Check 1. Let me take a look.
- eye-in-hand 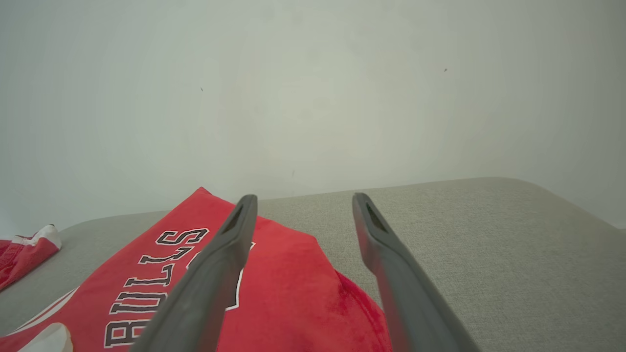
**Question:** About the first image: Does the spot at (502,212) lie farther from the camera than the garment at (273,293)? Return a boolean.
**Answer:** True

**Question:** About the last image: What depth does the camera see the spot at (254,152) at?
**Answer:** About 24.7 inches

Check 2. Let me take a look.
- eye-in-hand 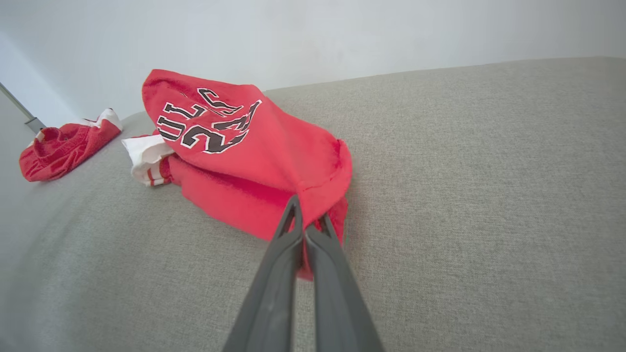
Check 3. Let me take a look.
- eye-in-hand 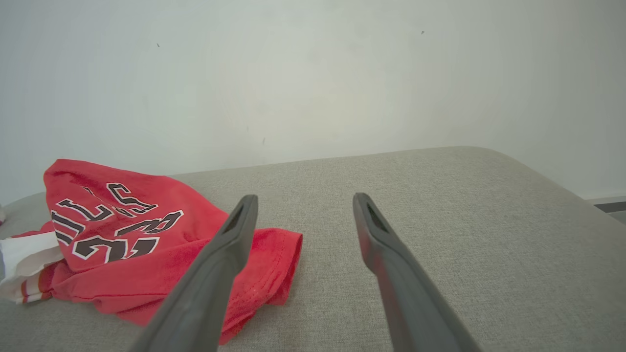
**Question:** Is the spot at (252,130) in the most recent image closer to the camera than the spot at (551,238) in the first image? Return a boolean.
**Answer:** False

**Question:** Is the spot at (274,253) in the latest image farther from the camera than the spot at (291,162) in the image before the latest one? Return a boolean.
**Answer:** True

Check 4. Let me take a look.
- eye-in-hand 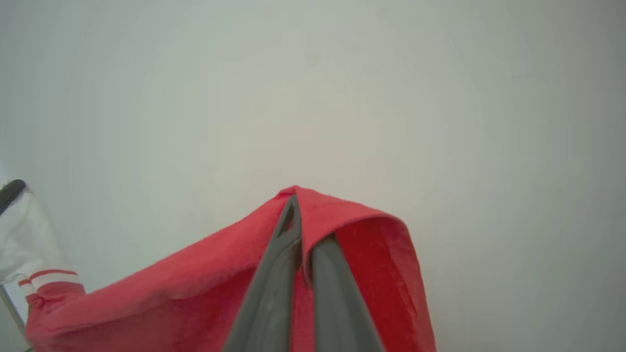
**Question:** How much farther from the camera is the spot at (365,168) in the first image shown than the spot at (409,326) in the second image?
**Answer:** 18.5 inches

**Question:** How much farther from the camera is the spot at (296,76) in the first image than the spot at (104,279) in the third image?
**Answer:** 14.3 inches

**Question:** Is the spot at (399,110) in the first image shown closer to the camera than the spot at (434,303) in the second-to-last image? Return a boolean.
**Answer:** False

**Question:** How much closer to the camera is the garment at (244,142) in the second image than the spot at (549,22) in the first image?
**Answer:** 9.5 inches

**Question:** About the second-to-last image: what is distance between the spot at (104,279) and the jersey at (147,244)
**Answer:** About 1.8 inches

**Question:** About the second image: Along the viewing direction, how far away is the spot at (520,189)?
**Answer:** About 7.1 inches

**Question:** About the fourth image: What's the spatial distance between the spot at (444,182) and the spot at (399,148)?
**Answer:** About 3.4 inches

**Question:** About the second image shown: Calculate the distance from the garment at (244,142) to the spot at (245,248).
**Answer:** About 3.8 inches

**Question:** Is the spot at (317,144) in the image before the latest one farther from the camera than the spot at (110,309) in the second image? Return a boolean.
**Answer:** True

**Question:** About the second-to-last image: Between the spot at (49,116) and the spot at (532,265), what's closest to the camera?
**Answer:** The spot at (532,265)

